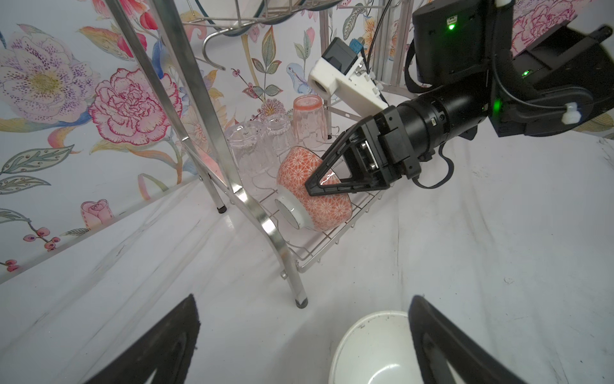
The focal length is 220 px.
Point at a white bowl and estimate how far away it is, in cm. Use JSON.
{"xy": [374, 357], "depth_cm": 21.8}
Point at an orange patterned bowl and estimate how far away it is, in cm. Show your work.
Location: (314, 212)
Opposite edges: (283, 161), (332, 228)
Apparent size = sqrt((332 - 283)^2 + (228 - 161)^2) = 83 px
Actual size ≈ 9.5 cm
Depth = focal length * actual size / apparent size = 220 * 9.5 / 83 = 25.2 cm
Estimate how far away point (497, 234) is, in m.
0.320
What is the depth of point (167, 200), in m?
0.456
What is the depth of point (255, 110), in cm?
59.3
